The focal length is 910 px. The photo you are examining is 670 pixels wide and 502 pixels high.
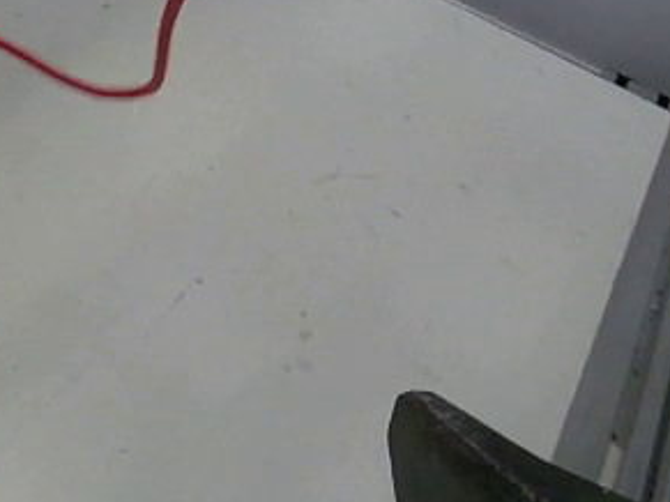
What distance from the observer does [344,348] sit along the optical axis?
368 millimetres

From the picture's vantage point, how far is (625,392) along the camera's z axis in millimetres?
414

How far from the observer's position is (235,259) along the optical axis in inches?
15.11

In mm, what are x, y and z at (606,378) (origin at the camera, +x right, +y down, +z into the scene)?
(115, 56, 412)

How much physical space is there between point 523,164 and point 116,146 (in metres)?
0.222

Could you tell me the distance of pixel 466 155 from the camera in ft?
1.637

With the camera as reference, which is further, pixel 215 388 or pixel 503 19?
pixel 503 19

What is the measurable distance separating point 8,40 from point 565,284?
295 mm

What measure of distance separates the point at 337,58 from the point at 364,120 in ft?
0.184

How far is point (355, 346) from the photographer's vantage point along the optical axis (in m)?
0.371

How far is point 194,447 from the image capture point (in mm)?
309

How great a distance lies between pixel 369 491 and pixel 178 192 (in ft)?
0.522

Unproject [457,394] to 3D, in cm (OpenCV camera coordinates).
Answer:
(4.7, 5.8, 37.2)

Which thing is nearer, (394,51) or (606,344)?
(606,344)

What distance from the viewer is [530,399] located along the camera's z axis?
38.5 centimetres

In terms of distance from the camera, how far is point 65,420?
0.976 feet

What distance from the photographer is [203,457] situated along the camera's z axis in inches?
12.11

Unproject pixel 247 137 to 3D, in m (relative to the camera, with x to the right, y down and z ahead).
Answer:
(-0.044, -0.055, 0.446)

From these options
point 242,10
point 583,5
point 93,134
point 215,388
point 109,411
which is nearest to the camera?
point 109,411

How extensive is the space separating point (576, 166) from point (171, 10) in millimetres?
238

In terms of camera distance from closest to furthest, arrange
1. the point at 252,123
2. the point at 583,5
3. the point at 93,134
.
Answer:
the point at 93,134
the point at 252,123
the point at 583,5

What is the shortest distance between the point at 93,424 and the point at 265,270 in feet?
0.366
